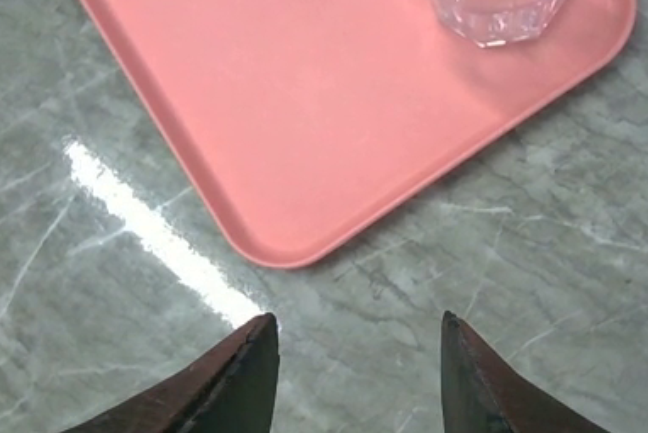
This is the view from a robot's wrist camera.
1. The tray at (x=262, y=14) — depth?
13.1 inches.
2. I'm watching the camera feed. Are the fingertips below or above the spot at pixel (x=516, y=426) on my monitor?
Above.
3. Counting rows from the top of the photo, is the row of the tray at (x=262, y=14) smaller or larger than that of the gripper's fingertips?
Smaller.
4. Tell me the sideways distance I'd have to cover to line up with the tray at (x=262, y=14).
Left 2.2 inches.
